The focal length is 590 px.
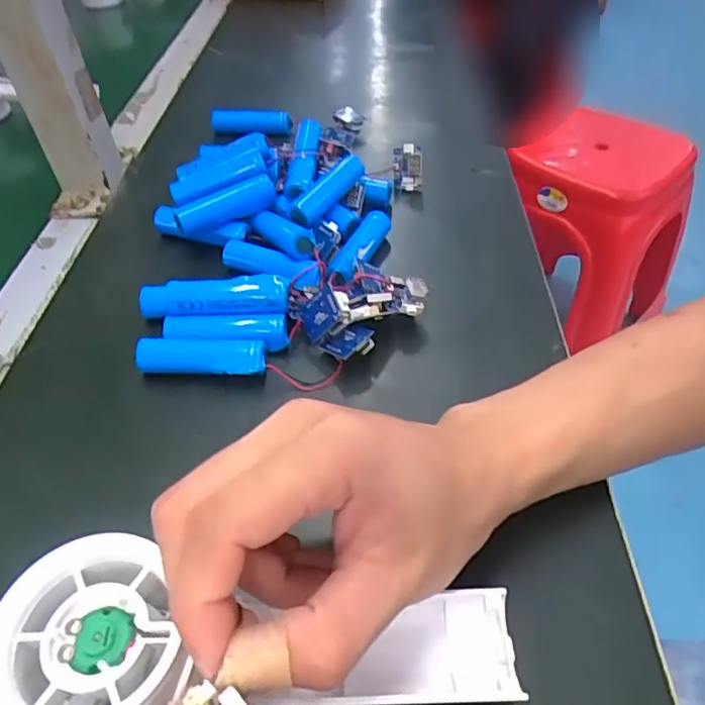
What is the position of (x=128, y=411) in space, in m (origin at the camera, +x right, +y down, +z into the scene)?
(-0.115, 0.030, 0.303)

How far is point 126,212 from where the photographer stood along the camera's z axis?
432mm

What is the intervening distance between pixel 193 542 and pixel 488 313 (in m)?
0.24

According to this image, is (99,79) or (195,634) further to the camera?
(99,79)

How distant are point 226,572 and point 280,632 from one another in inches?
0.86

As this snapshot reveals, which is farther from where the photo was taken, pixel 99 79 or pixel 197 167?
pixel 99 79

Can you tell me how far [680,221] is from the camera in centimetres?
108.3

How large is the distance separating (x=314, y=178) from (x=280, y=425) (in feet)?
0.84

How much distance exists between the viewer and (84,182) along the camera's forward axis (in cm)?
43.3

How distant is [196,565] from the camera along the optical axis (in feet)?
0.50

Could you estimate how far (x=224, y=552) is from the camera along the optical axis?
0.15 m

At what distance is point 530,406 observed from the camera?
24.7 cm

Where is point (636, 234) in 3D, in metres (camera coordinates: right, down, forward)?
(0.505, -0.209, 1.045)

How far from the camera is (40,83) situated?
0.39m

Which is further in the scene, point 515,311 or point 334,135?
point 334,135

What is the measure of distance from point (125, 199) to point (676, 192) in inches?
37.50

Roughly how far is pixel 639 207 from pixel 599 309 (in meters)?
0.28

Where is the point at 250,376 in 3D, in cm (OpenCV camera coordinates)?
(-5.3, 1.2, 30.5)

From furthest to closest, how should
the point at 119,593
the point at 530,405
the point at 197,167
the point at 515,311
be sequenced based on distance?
the point at 197,167, the point at 515,311, the point at 530,405, the point at 119,593

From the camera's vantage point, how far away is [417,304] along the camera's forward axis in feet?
1.07

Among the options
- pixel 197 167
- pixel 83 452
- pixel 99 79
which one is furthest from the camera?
pixel 99 79

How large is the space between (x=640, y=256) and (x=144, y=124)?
3.050 feet

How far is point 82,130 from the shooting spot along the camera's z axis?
0.41 metres
